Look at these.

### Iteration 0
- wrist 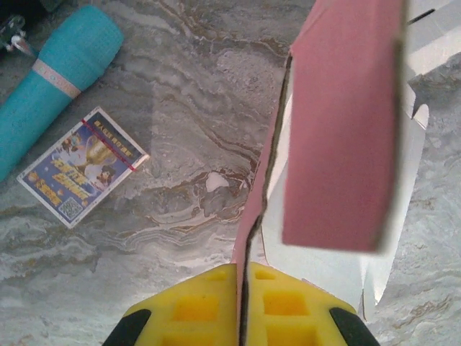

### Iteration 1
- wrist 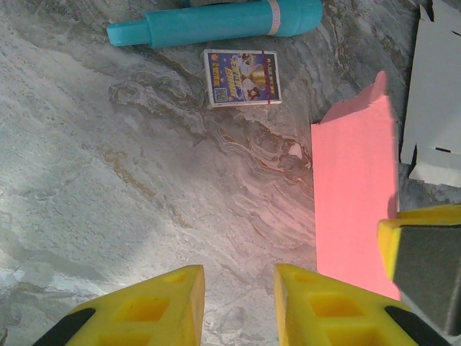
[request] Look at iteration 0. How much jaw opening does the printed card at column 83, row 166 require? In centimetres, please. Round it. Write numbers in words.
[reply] Six centimetres.
